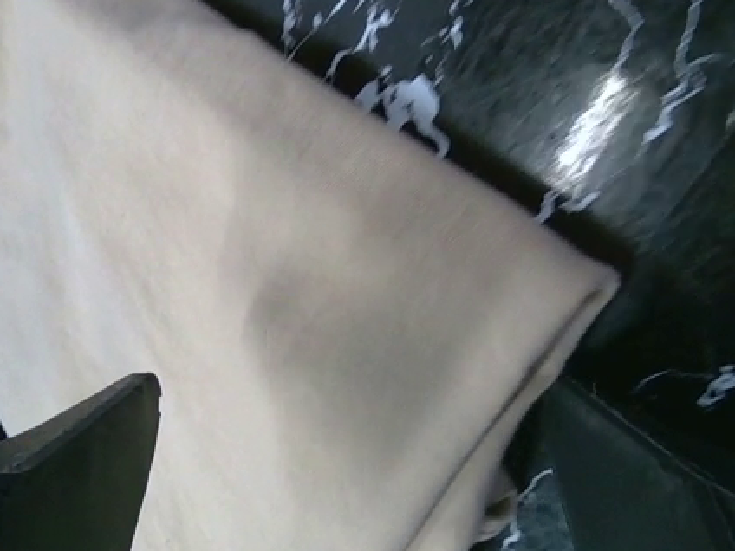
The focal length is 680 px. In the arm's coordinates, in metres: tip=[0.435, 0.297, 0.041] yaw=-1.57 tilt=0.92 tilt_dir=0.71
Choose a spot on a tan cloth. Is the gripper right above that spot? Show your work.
Tan cloth: at (347, 314)
Spot straight below the gripper: (359, 384)
Error right in the image: about -0.003 m
Error up in the image: about 0.016 m
Image right, in the arm's axes = (cos(yaw), sin(yaw)) = (cos(-1.57), sin(-1.57)) = (0.001, -1.000)
Image up, in the arm's axes = (-sin(yaw), cos(yaw)) = (1.000, 0.001)
Move = error right * image right + error up * image up = -0.003 * (0.001, -1.000) + 0.016 * (1.000, 0.001) = (0.016, 0.003) m
Target = tip + move = (0.435, 0.297) + (0.016, 0.003) = (0.451, 0.300) m
Length of the move = sqrt(0.016^2 + 0.003^2) = 0.016 m
Lined up (within 0.02 m)? 0.016 < 0.02, so yes
